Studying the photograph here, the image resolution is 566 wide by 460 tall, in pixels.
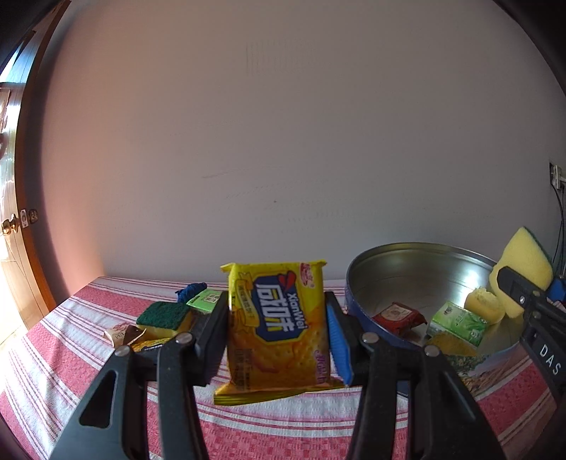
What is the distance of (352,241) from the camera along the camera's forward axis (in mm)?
347

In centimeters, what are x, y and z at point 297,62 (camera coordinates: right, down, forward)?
(3.2, -28.4, 25.9)

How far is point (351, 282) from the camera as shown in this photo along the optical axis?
0.845 ft

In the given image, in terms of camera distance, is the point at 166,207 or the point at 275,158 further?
the point at 166,207

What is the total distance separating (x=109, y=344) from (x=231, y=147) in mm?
352

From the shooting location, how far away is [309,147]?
1.009 ft

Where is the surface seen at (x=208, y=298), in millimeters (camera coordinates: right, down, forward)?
(-94, 78, 282)

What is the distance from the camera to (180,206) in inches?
14.22

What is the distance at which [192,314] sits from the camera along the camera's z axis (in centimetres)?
26.2

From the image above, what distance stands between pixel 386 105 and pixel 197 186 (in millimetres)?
345

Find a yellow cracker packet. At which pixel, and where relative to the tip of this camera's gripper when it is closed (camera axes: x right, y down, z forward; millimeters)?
(278,327), offset (1, 5, -36)

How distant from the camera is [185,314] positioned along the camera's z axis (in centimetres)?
24.8

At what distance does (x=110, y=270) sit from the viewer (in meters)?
0.435

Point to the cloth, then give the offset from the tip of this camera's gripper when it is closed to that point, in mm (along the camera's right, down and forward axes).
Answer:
(265, 428), offset (-9, 117, -3)

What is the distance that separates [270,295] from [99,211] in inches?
20.26

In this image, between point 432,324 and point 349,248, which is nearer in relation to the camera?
point 432,324

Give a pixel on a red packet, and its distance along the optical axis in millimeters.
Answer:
(400,317), 200 millimeters

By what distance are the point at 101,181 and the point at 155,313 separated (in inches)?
13.97

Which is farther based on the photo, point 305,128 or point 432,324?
point 305,128

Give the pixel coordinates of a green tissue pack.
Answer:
(458, 324)

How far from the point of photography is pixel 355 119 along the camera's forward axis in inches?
11.13
